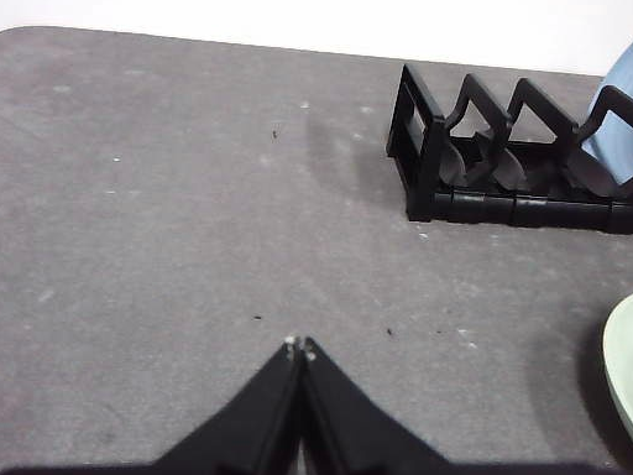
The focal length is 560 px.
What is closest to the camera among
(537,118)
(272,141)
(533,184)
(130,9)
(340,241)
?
(340,241)

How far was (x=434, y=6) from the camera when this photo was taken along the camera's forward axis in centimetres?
72.6

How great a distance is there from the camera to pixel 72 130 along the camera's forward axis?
0.47 metres

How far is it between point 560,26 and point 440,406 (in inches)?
25.38

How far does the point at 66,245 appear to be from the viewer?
336mm

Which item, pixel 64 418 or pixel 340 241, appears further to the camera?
pixel 340 241

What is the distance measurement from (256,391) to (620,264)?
0.36 meters

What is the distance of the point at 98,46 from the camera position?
2.176 feet

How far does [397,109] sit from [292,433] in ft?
1.34

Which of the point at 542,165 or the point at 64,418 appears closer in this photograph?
the point at 64,418

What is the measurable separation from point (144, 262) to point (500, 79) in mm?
553

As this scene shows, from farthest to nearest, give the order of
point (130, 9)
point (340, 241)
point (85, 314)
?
point (130, 9)
point (340, 241)
point (85, 314)

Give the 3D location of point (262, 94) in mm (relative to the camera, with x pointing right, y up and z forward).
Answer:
(-56, 150, 588)

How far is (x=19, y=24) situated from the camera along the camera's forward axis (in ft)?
2.34

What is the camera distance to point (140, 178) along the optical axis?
41.2 centimetres

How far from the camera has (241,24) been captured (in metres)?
0.73

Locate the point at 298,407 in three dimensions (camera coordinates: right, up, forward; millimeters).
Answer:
(-4, -34, 112)

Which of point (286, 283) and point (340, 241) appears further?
point (340, 241)

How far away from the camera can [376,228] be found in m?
0.40

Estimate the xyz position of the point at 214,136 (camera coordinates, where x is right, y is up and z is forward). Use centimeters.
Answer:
(-8.9, 8.8, 48.9)

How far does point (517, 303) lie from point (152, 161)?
28.5cm

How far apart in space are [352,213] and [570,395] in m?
0.18

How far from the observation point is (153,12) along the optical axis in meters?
0.71
